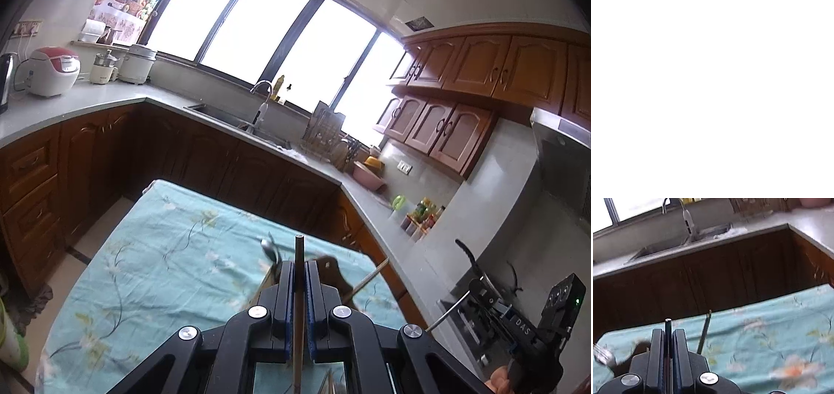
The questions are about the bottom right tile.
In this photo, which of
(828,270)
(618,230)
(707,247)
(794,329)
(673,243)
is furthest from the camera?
(618,230)

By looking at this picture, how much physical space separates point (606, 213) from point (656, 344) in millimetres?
2297

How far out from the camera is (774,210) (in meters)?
1.61

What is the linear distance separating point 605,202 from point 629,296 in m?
1.10

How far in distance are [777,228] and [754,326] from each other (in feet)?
2.98

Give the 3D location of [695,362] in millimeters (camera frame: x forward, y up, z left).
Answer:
(96, -29, 7)

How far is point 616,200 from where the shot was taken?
6.333 feet

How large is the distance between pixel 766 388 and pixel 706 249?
109.3 centimetres

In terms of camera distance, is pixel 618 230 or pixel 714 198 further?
pixel 618 230

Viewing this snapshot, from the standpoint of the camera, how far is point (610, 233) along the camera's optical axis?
1.93 metres

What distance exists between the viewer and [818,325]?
19.74 inches

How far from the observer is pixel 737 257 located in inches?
54.70

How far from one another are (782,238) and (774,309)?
0.84 m

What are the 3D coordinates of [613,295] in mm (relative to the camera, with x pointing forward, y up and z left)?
(1544, -6, 726)

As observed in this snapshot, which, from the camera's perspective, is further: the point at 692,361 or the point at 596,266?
the point at 596,266

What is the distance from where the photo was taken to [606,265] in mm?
1685

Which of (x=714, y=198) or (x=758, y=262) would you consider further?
(x=714, y=198)

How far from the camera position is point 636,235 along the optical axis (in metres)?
1.93

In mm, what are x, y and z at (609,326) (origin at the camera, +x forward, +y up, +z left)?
(1613, -251, 796)

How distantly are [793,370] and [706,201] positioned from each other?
1.65 meters

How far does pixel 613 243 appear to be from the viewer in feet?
6.44

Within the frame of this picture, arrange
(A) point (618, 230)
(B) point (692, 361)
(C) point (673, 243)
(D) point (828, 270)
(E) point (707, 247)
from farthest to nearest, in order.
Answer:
(A) point (618, 230) → (C) point (673, 243) → (E) point (707, 247) → (D) point (828, 270) → (B) point (692, 361)

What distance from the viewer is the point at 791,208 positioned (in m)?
1.59
